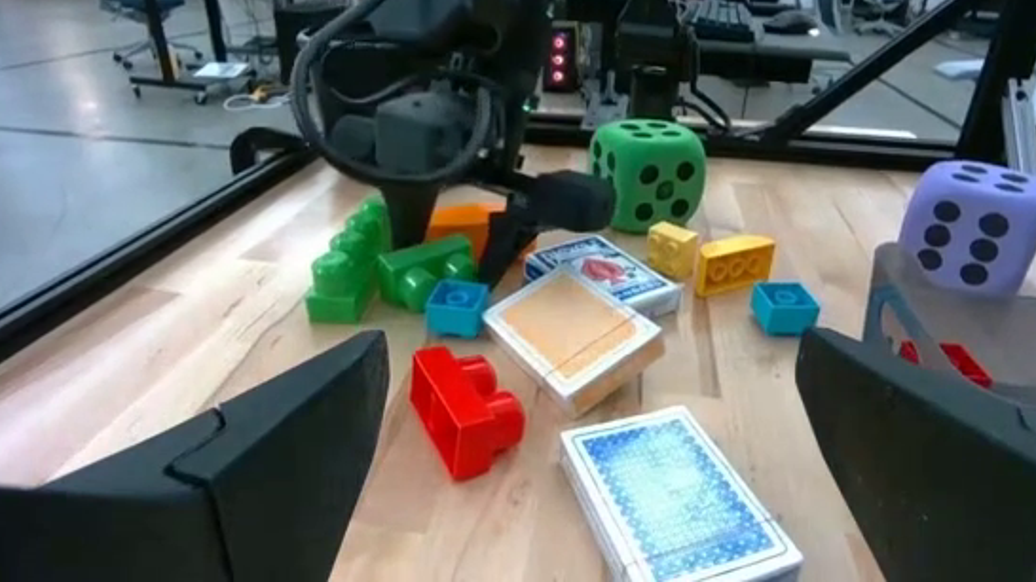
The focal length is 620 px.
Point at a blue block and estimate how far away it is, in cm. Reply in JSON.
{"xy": [784, 304], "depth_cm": 39.1}
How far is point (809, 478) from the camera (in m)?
0.292
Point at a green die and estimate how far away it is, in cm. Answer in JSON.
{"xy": [644, 152], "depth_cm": 49.1}
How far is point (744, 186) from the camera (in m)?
0.644
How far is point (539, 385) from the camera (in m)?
0.349
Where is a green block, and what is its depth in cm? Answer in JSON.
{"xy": [412, 268], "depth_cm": 41.3}
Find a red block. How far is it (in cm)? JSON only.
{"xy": [471, 414], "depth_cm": 28.4}
